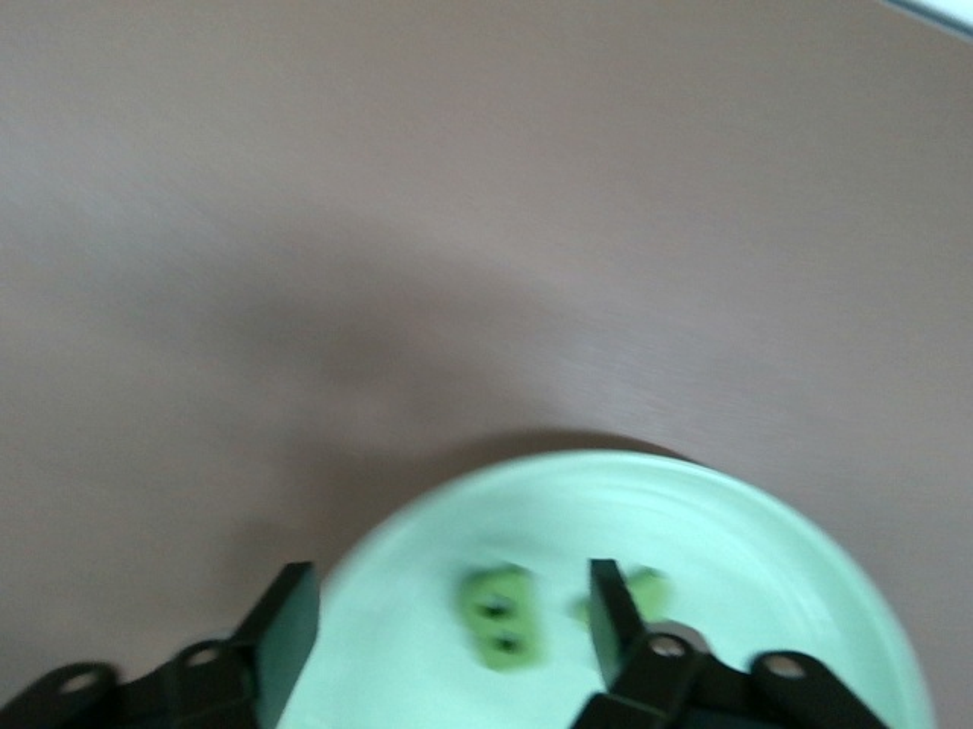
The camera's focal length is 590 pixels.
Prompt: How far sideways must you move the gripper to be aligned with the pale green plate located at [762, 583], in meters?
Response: For the pale green plate located at [762, 583]: 0.098 meters to the right.

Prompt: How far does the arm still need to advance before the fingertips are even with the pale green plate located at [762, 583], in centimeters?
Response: The pale green plate located at [762, 583]: 2.1 centimeters.

